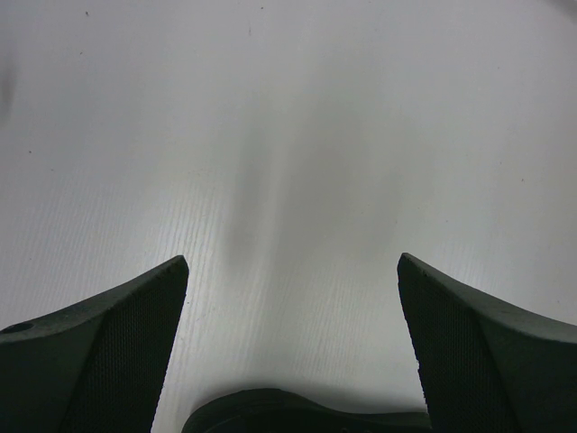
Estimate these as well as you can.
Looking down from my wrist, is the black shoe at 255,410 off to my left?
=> Yes.
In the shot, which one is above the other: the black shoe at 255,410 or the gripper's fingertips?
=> The gripper's fingertips.
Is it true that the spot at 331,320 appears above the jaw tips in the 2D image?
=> No.
